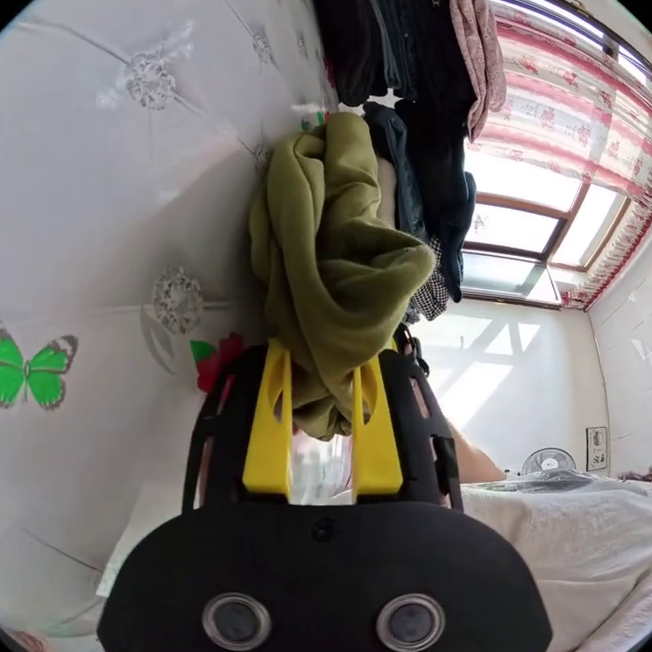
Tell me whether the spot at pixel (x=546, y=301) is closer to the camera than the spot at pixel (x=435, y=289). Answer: no
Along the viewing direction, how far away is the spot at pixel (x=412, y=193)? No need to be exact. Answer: It's about 46 cm away.
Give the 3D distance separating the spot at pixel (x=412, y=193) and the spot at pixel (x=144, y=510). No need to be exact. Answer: It's about 60 cm.
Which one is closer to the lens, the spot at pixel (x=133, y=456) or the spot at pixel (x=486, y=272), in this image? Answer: The spot at pixel (x=133, y=456) is in front.
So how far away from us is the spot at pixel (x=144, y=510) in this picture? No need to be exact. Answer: 7 cm from the camera.
